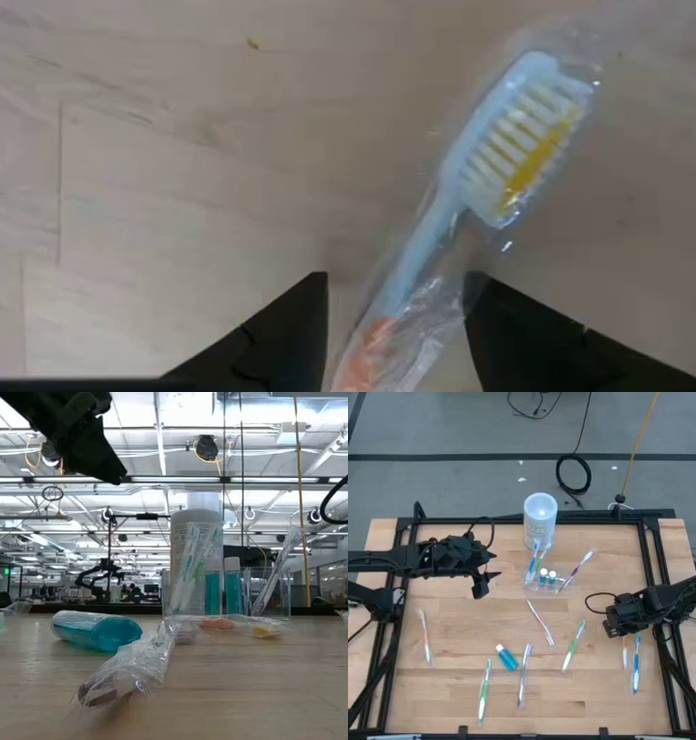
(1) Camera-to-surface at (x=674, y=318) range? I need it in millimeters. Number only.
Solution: 93
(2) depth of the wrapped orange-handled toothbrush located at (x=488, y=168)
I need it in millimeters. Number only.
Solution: 85
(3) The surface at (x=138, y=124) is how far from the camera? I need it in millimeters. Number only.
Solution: 90
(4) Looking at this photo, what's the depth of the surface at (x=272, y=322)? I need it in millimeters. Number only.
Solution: 76
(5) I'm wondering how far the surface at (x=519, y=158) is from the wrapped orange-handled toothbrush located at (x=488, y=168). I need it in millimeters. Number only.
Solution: 6
